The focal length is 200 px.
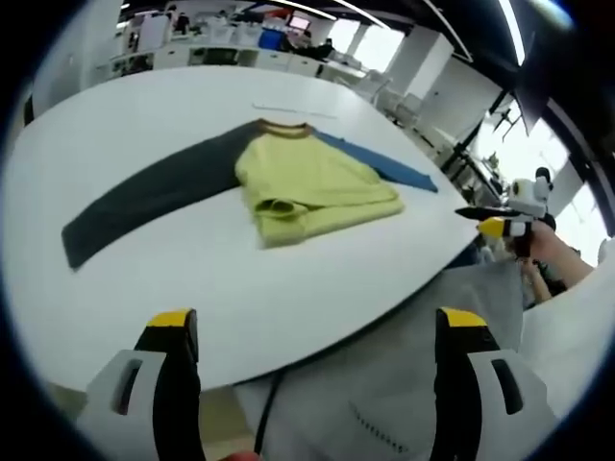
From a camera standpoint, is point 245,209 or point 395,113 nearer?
point 245,209

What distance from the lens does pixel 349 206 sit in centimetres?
35.3

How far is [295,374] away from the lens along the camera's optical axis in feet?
0.567

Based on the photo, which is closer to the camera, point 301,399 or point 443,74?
point 301,399

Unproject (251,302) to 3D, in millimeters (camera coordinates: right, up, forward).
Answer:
(-70, -82, 201)

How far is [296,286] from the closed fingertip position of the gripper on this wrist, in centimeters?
11.2

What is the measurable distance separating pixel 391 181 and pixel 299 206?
310 millimetres

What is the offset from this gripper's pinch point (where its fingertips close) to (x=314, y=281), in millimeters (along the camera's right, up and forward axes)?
(1, -18, 121)

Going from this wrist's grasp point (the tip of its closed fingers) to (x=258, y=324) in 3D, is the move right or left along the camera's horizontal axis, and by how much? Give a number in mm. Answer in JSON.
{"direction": "left", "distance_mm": 57}

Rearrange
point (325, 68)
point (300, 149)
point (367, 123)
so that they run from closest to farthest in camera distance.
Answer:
point (300, 149)
point (367, 123)
point (325, 68)

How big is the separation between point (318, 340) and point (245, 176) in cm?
25.0

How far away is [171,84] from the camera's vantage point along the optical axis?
0.452 metres

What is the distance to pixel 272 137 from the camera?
0.401m

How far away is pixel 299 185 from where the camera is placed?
0.335m

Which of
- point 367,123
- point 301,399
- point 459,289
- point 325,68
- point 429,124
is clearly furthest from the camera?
point 429,124

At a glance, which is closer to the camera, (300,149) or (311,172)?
(311,172)

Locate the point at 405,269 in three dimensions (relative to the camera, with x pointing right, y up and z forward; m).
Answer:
(0.149, -0.072, 0.313)

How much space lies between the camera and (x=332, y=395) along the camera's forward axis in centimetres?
16.5

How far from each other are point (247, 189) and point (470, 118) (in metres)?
5.055

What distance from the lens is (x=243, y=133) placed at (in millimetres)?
369

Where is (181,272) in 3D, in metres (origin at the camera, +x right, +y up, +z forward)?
(-0.150, -0.051, 0.187)

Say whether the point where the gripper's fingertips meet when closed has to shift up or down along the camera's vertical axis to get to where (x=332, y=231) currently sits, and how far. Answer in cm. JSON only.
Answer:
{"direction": "up", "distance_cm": 4.2}

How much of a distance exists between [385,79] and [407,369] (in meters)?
2.768

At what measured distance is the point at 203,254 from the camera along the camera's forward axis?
0.691ft

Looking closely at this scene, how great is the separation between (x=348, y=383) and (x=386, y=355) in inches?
2.71

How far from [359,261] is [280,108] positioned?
49.7 cm

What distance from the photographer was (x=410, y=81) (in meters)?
3.006
